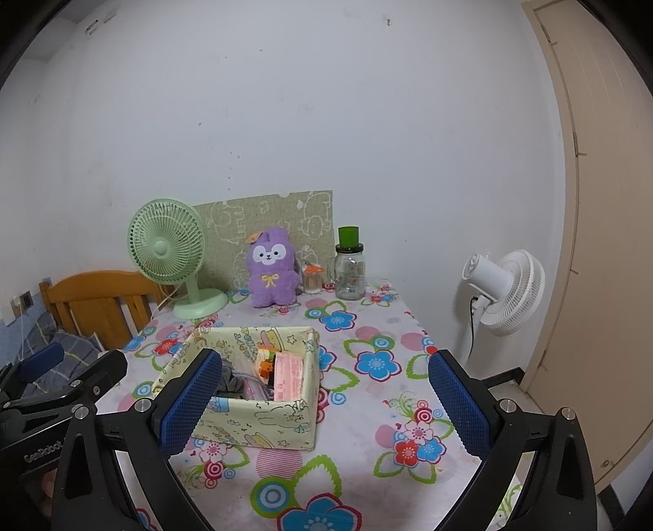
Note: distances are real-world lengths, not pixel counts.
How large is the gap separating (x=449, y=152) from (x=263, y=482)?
0.94 metres

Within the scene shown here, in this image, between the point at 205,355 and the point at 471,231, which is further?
the point at 471,231

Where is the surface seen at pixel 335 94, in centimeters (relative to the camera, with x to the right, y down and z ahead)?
(3.2, -55.5, 60.3)

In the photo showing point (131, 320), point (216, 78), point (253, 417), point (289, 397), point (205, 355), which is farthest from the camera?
point (131, 320)

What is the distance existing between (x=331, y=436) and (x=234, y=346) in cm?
20.7

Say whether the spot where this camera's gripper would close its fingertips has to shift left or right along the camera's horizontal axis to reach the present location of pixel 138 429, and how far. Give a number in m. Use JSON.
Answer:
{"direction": "left", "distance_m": 0.058}

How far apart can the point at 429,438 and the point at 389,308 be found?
379 millimetres

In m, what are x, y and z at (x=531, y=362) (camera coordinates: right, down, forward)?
(1.155, 0.463, 0.991)

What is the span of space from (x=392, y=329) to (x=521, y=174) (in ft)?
2.75

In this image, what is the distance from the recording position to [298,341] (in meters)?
0.38

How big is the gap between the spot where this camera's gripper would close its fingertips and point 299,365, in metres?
0.24

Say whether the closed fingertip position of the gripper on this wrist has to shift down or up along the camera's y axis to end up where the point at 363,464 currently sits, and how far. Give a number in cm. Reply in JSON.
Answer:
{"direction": "down", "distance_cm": 18.8}

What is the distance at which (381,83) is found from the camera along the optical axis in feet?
1.94

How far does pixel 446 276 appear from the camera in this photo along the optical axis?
2.731 feet

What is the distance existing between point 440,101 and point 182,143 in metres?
0.85

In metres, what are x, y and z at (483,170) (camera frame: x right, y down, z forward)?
(0.562, -0.387, 0.700)

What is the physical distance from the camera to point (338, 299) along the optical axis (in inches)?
26.95

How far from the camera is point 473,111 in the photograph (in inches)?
24.34

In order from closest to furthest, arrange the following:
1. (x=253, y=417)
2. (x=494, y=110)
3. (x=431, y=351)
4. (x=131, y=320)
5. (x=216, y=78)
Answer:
(x=253, y=417) < (x=431, y=351) < (x=216, y=78) < (x=494, y=110) < (x=131, y=320)

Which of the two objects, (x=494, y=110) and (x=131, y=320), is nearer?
(x=494, y=110)

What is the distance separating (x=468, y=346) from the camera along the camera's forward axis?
951 mm

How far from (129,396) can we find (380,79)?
103.4cm

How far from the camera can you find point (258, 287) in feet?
2.15

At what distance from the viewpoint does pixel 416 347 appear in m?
0.46

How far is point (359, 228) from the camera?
29.90 inches

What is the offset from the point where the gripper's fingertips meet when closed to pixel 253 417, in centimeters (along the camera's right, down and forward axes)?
(-7.9, 11.4, 10.9)
